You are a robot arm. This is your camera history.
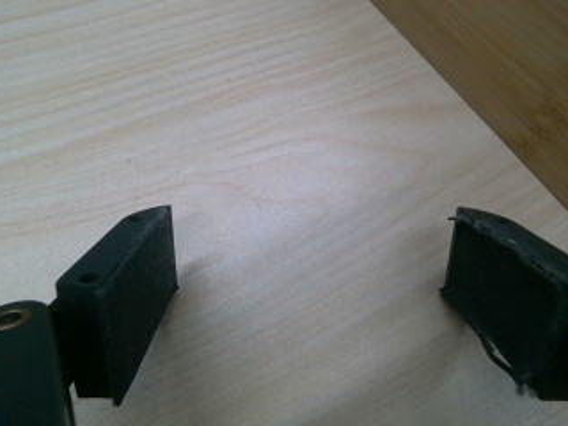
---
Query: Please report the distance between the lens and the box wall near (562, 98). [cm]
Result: 10.4 cm
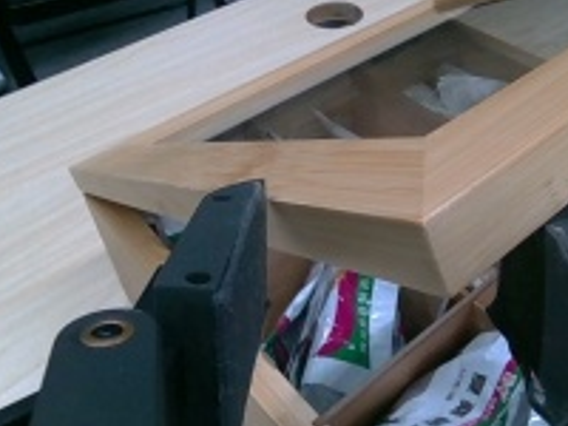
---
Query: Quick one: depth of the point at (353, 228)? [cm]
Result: 9.0 cm
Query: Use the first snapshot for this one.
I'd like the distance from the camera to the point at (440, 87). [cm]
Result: 14.0 cm
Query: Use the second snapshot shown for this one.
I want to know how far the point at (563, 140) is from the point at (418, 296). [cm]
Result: 15.6 cm
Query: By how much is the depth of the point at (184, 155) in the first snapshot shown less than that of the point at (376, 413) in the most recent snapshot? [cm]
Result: 7.8 cm
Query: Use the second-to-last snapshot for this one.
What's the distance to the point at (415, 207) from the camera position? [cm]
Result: 11.6 cm
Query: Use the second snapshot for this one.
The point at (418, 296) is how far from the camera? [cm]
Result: 23.4 cm
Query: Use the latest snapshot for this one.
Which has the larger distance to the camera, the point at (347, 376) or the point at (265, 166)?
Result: the point at (347, 376)
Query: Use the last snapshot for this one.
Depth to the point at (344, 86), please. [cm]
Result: 30.8 cm
